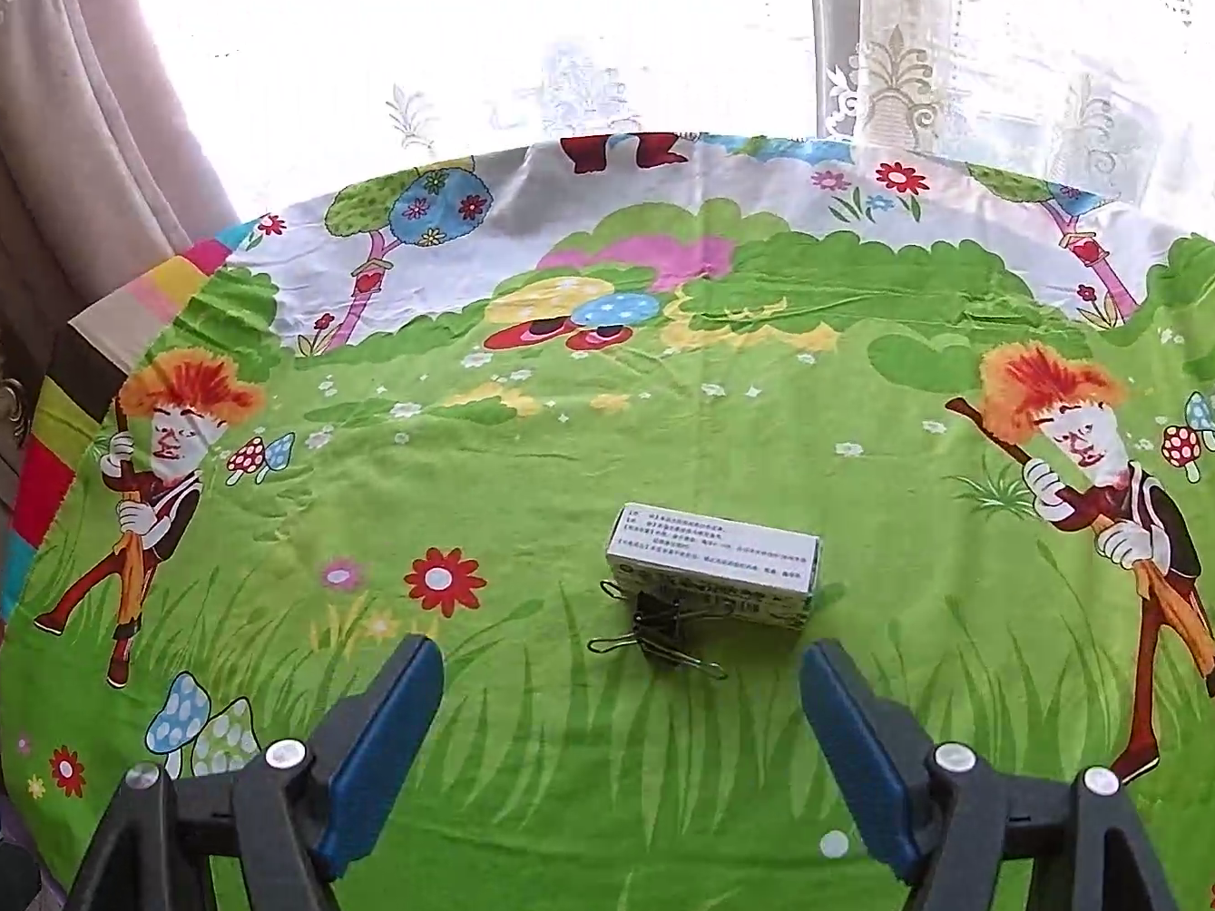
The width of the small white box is 2.9 centimetres.
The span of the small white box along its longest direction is 7.2 centimetres.
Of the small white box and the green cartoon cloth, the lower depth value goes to the small white box.
